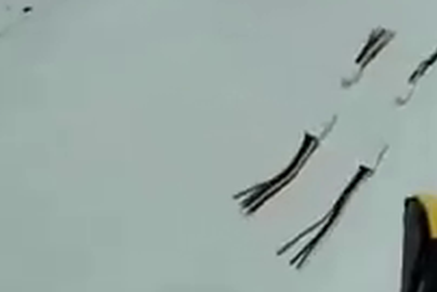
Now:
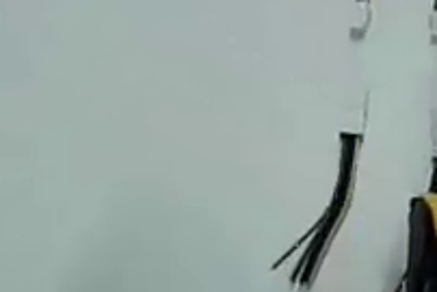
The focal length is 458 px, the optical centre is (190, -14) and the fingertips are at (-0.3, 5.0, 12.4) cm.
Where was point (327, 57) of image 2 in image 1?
[319, 91]
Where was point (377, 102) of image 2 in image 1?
[339, 127]
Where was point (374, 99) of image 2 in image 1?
[337, 124]
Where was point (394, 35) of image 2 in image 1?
[371, 90]
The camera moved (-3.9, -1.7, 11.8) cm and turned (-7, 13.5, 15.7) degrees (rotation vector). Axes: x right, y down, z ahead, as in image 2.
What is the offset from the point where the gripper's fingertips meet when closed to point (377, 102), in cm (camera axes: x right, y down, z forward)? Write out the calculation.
Same point in image 1: (339, 127)
Lens distortion: noticeable, but triangulation still works here
With the camera's turn undone = (339, 127) rotated by (7, -13.5, -15.7) degrees = (248, 35)
Shift in x = 248 - 377 = -129 px
Pixels from centre = 248 - 190 = 58 px
Depth = (focal length × move right - pixels from centre × move ahead) / shift = (458 × (-3.9) - 58 × 11.8) / (-129) = (-1786.2 - 684.4) / (-129) = -2470.6 / (-129) = 19.2 cm
Right of the camera ≈ 8.5 cm
Down from the camera ≈ 5.3 cm
Offset = (right, down, depth) - fingertips = (8.5, 5.3, 19.2) - (-0.3, 5.0, 12.4) = (8.8, 0.3, 6.8) cm
Would closing now pinch that exact spot? no
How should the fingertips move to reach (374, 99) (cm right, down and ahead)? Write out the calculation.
Same point in image 1: (337, 124)
Lens distortion: noticeable, but triangulation still works here
With the camera's turn undone = (337, 124) rotated by (7, -13.5, -15.7) degrees = (245, 33)
Shift in x = 245 - 374 = -129 px
Pixels from centre = 245 - 190 = 55 px
Depth = (focal length × move right - pixels from centre × move ahead) / shift = (458 × (-3.9) - 55 × 11.8) / (-129) = (-1786.2 - 649) / (-129) = -2435.2 / (-129) = 18.9 cm
Right of the camera ≈ 8.2 cm
Down from the camera ≈ 5.1 cm
Offset = (right, down, depth) - fingertips = (8.2, 5.1, 18.9) - (-0.3, 5.0, 12.4) = (8.5, 0.1, 6.5) cm
Would closing now pinch that exact spot? no
